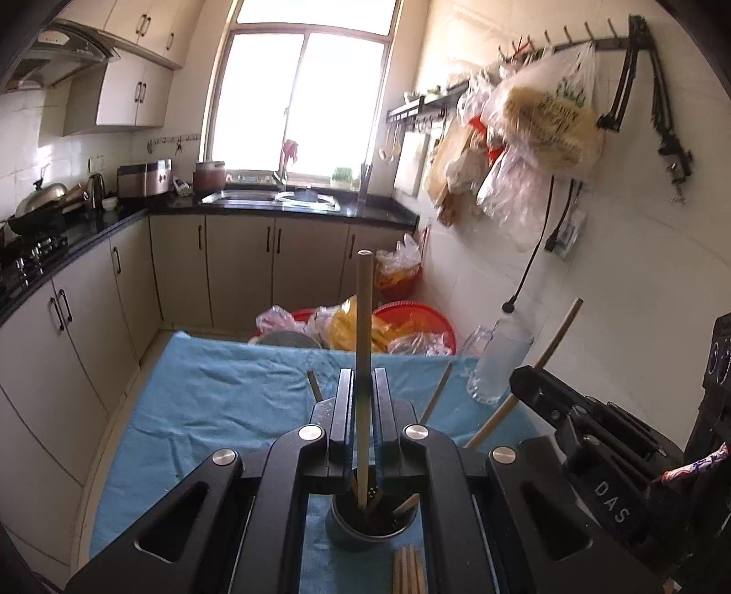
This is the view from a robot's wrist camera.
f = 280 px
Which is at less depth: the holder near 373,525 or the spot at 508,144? The holder near 373,525, by the look of it.
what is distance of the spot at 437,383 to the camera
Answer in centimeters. I'd estimate 51.5 centimeters.
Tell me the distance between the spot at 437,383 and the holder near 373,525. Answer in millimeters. Close to 348 millimeters.
